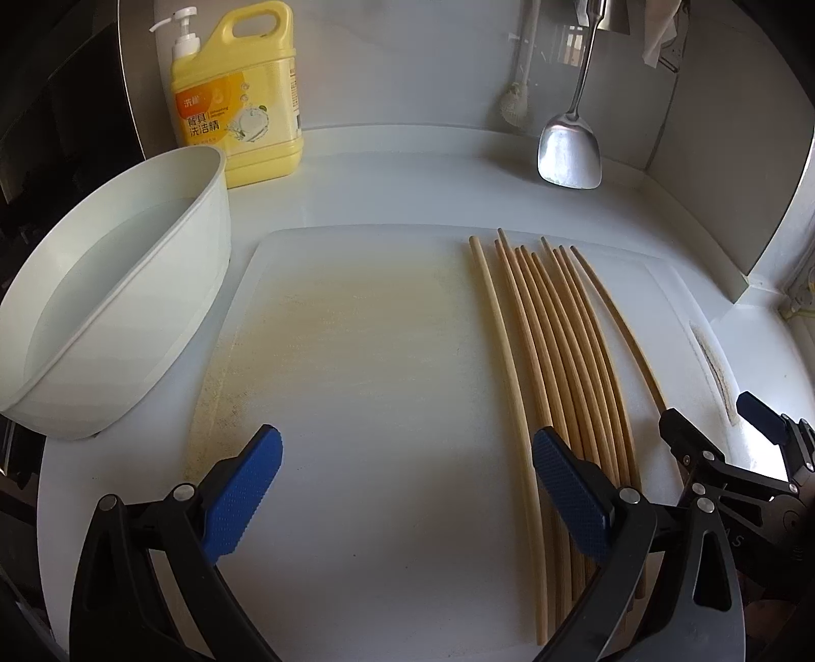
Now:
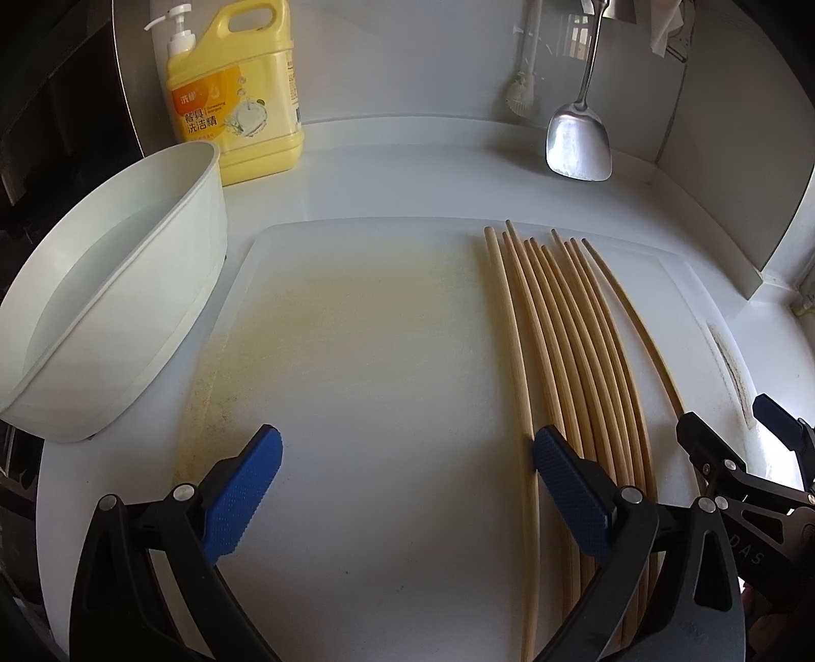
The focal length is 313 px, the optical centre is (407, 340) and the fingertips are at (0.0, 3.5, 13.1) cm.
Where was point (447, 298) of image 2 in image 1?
[442, 302]
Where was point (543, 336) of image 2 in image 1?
[532, 340]
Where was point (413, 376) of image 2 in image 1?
[413, 376]
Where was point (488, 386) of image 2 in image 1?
[482, 386]
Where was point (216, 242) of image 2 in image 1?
[223, 245]
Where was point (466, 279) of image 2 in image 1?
[460, 283]
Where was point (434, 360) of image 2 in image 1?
[432, 361]
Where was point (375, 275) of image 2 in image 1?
[376, 280]
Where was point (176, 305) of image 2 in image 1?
[186, 306]
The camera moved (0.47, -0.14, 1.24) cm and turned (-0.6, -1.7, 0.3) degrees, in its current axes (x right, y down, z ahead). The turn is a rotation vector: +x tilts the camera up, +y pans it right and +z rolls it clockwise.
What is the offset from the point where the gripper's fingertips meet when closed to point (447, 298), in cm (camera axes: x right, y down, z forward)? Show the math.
In image 1: (442, 302)
Lens distortion: small
With the camera's turn undone = (442, 302) rotated by (0.6, 1.7, -0.3) degrees = (451, 298)
Shift in x = 451 - 447 = 4 px, too small to triangulate
Depth by eye ≈ 16.6 cm
Right of the camera = (x - centre x) × depth / focal length = (447 - 407) × 16.6 / 313 = 2.1 cm
Down from the camera = (y - centre y) × depth / focal length = (298 - 340) × 16.6 / 313 = -2.2 cm
Offset = (right, down, depth) - fingertips = (2.1, -2.2, 16.6) - (0.0, 3.5, 13.1) = (2.1, -5.7, 3.5) cm
Between the fingers? no
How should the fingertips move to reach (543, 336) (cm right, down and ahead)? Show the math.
In image 1: (532, 340)
Lens distortion: small
With the camera's turn undone = (532, 340) rotated by (0.6, 1.7, -0.3) degrees = (543, 336)
Shift in x = 543 - 543 = 0 px, too small to triangulate
Depth by eye ≈ 14.5 cm
Right of the camera ≈ 6.7 cm
Down from the camera ≈ -0.2 cm
Offset = (right, down, depth) - fingertips = (6.7, -0.2, 14.5) - (0.0, 3.5, 13.1) = (6.7, -3.7, 1.4) cm
Between the fingers? no
